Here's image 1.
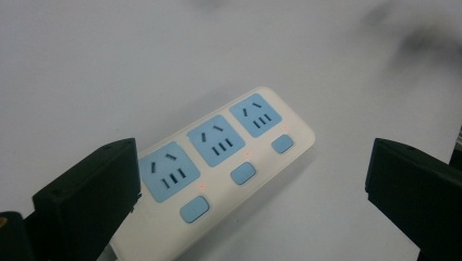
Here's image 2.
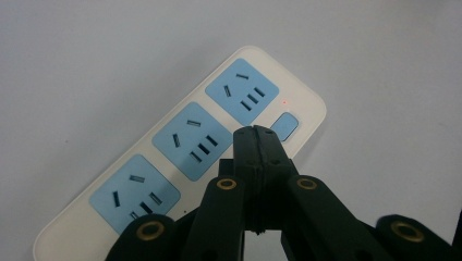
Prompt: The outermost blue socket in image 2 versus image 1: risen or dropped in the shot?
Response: Risen.

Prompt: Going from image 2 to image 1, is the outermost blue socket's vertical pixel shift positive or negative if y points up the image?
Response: Negative.

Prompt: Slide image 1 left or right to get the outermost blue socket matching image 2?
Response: Right.

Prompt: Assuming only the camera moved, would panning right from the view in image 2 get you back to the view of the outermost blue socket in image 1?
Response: Yes.

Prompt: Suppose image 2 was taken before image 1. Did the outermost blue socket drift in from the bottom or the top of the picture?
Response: The top.

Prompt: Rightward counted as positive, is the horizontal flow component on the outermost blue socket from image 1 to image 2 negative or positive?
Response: Positive.

